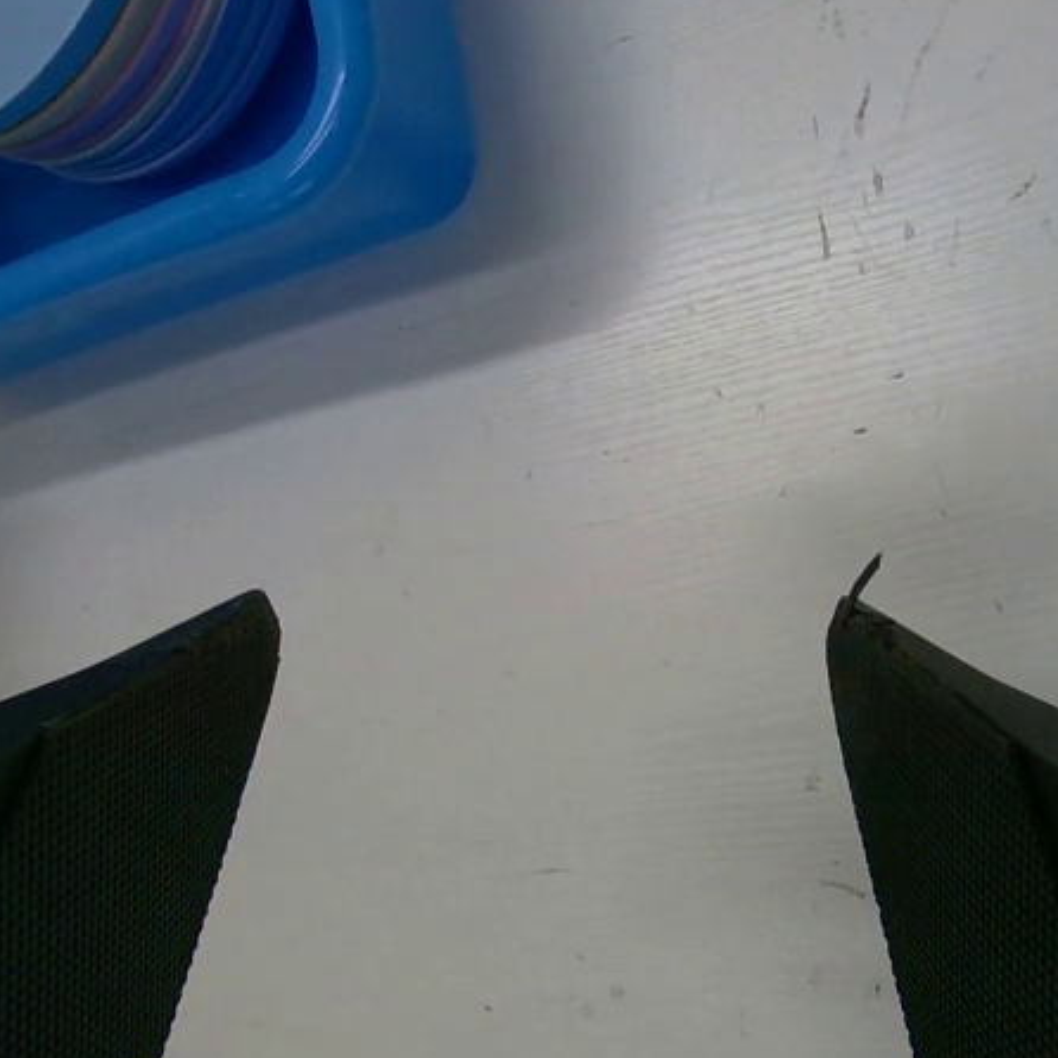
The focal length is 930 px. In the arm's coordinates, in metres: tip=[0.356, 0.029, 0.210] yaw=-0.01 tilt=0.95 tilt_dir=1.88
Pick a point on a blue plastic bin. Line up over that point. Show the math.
Blue plastic bin: pixel (338, 155)
Where the gripper would land: (790, 559)
Gap right in the image ≈ -0.100 m
Gap up in the image ≈ 0.114 m
Image right, in the arm's axes = (cos(yaw), sin(yaw)) = (cos(-0.01), sin(-0.01)) = (1.000, -0.010)
Image up, in the arm's axes = (-sin(yaw), cos(yaw)) = (0.010, 1.000)
Move = gap right × image right + gap up × image up = -0.100 × (1.000, -0.010) + 0.114 × (0.010, 1.000) = (-0.099, 0.115) m
Target = tip + move = (0.356, 0.029) + (-0.099, 0.115) = (0.257, 0.144) m
Distance to move = √((-0.099)² + 0.115²) = 0.152 m
Lined up to begin with (within 0.02 m)? 0.152 ≥ 0.02, so no
